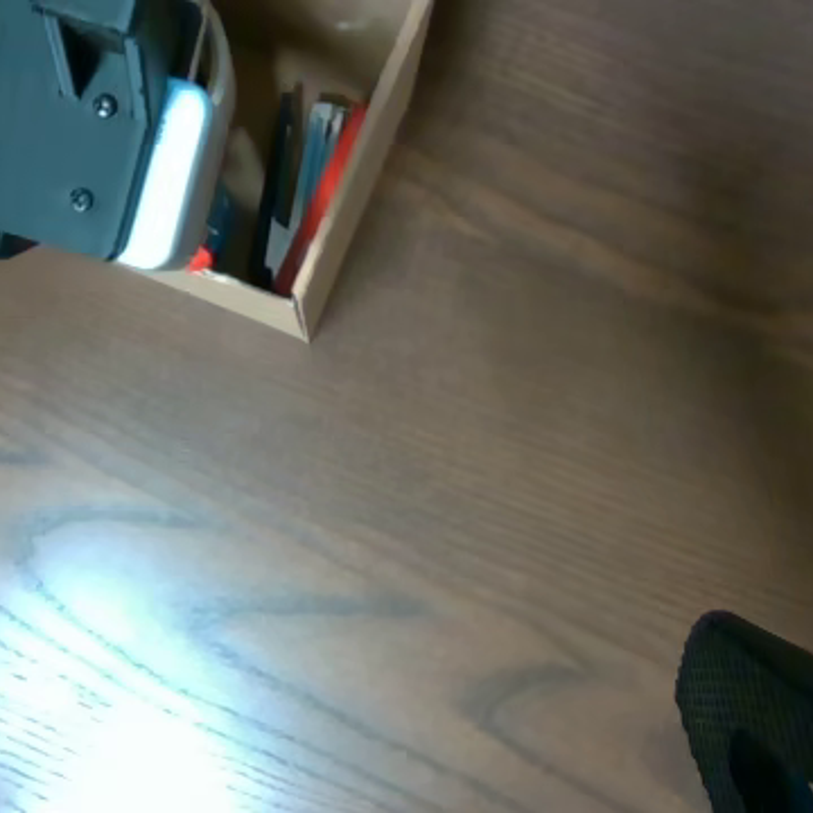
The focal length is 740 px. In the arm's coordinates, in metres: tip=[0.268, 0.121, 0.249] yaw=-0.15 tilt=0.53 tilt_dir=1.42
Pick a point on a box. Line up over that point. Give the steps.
Box: pixel (342, 46)
Where the gripper would land: (329, 533)
Offset right in the image ≈ 0.004 m
Offset up in the image ≈ 0.225 m
Image right, in the arm's axes = (cos(yaw), sin(yaw)) = (cos(-0.15), sin(-0.15)) = (0.989, -0.149)
Image up, in the arm's axes = (-sin(yaw), cos(yaw)) = (0.149, 0.989)
Move = offset right * image right + offset up * image up = 0.004 * (0.989, -0.149) + 0.225 * (0.149, 0.989) = (0.037, 0.222) m
Goal = tip + move = (0.268, 0.121) + (0.037, 0.222) = (0.305, 0.343) m
Length of the move = sqrt(0.037^2 + 0.222^2) = 0.225 m
Lined up to begin with (within 0.02 m)? 0.225 >= 0.02, so no
